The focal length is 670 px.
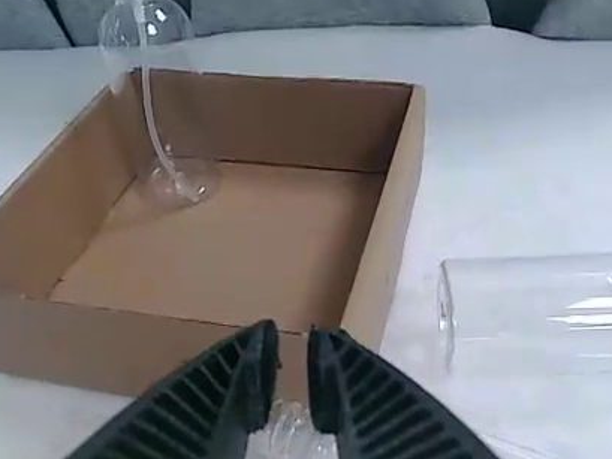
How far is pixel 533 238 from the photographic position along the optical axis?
1.089ft

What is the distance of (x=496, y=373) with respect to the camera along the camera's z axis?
10.58 inches

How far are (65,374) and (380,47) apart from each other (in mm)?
331

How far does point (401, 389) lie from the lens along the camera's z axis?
0.367 ft

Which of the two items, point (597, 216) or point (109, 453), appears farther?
point (597, 216)

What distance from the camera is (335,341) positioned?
0.131 meters

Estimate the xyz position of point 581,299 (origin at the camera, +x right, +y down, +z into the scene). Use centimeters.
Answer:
(12.0, 3.1, 29.2)

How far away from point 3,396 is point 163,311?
75 mm

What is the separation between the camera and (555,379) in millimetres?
265

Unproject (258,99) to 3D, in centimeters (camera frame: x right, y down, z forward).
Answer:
(-2.6, -7.1, 36.9)

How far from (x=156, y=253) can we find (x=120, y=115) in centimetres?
8.6

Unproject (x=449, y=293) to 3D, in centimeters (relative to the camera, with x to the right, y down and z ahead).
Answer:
(6.3, 2.8, 29.4)

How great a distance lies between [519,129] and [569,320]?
0.158 m

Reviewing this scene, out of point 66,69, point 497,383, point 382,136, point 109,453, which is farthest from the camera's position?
point 66,69

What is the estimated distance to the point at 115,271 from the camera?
339mm

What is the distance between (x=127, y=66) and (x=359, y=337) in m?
0.190

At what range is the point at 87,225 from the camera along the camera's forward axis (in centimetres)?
35.7

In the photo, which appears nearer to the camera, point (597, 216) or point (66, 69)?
point (597, 216)

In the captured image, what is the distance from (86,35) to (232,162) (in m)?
0.245

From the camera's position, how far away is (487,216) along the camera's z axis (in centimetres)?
34.8

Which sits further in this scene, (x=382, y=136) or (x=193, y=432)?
(x=382, y=136)

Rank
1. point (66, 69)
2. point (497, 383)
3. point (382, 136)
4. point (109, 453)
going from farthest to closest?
point (66, 69) → point (382, 136) → point (497, 383) → point (109, 453)

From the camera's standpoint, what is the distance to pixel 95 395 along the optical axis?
11.21 inches
